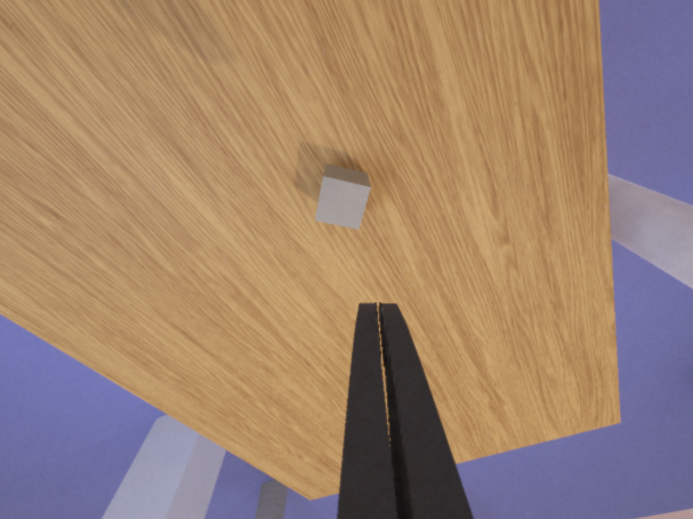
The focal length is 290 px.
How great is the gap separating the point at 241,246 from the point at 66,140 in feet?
0.539

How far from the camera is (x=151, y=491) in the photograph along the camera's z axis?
1.306 metres

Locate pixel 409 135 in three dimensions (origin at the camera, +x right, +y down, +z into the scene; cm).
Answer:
(5.5, -10.8, 25.0)

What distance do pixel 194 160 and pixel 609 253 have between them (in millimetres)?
439

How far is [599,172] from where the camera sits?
266 millimetres

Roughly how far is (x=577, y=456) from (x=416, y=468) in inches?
115.33

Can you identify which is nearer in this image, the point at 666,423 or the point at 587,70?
the point at 587,70

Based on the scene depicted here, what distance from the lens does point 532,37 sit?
21.3 cm

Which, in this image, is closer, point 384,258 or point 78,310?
point 384,258

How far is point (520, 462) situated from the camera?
6.811 feet

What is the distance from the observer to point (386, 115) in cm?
24.2

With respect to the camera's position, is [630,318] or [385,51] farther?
[630,318]

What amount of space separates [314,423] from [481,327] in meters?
0.327

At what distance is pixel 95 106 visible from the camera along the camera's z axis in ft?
0.787

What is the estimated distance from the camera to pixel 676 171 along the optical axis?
3.076ft

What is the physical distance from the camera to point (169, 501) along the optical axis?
3.973ft

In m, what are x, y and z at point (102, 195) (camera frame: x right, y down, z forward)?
(-0.230, -0.061, 0.280)

